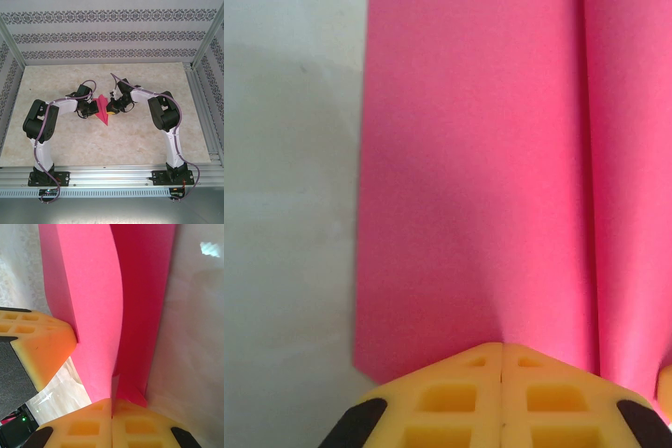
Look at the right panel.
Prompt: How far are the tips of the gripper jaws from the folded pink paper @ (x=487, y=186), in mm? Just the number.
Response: 45

